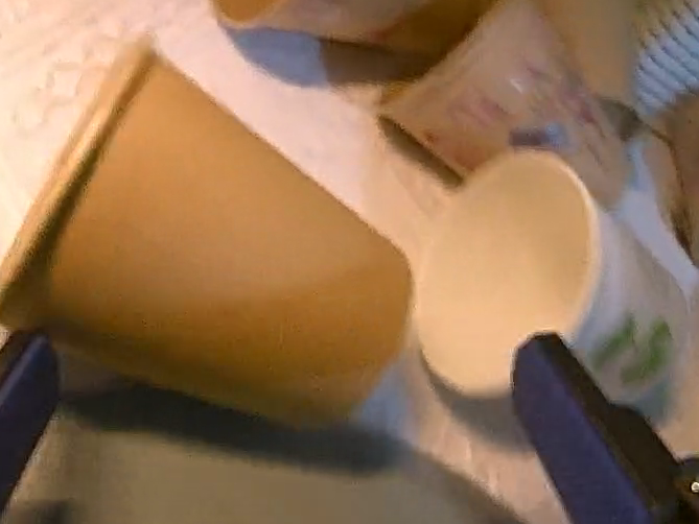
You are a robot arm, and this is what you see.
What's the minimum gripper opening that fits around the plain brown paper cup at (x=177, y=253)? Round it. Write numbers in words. Five centimetres.
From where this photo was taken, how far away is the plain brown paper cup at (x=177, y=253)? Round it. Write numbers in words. Eleven centimetres.
